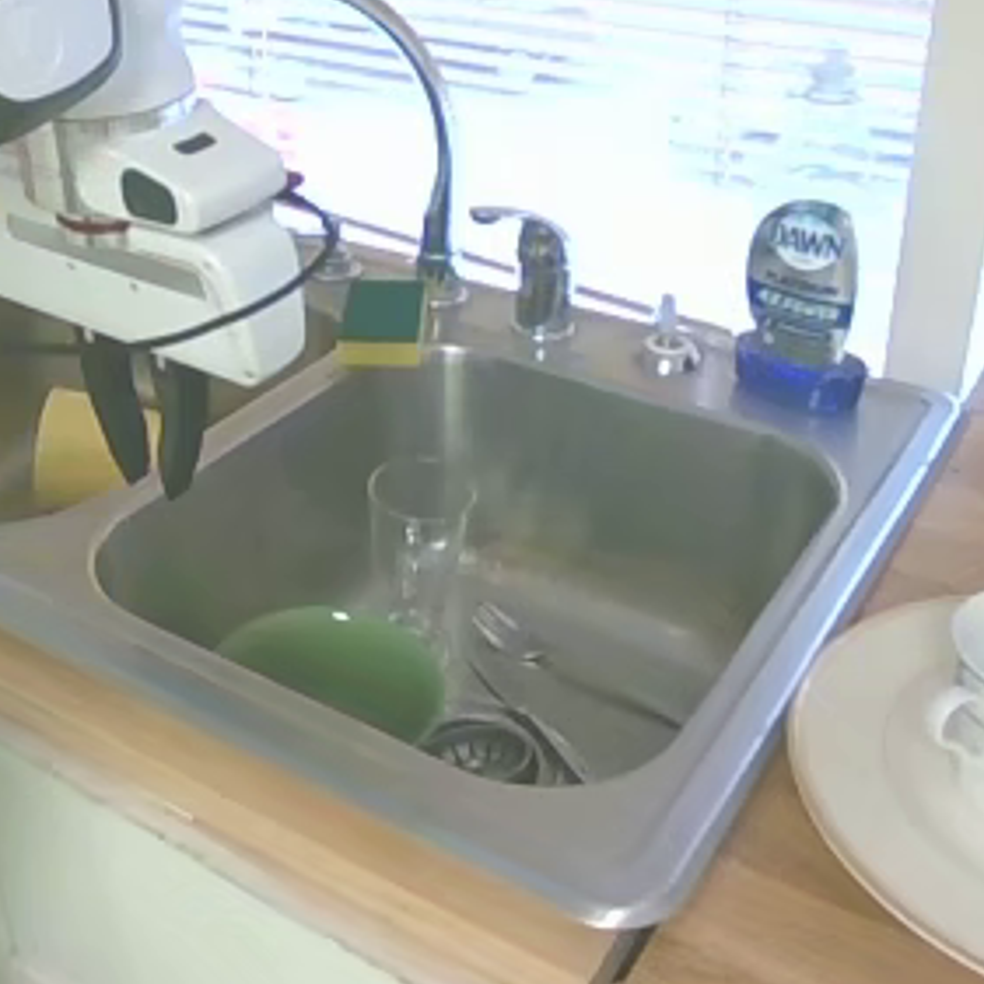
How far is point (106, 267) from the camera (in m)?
0.670
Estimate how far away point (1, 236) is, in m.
0.716
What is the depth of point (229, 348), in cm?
63.4
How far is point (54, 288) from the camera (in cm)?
70.5
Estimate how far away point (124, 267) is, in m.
0.665
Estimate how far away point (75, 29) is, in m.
0.545
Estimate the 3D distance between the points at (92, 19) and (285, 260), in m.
0.143
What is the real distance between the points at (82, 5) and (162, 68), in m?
0.076
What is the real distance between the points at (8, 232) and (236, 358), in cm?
16.2
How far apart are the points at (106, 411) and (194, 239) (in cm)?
16.8
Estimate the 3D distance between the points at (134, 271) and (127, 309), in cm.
2.2
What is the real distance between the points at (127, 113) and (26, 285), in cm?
15.0
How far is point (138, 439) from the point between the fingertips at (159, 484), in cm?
2.8
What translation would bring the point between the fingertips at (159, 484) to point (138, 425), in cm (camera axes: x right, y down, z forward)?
-1.2, -3.2, 0.1
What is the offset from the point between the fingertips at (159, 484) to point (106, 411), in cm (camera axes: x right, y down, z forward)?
-2.5, -4.1, -1.6
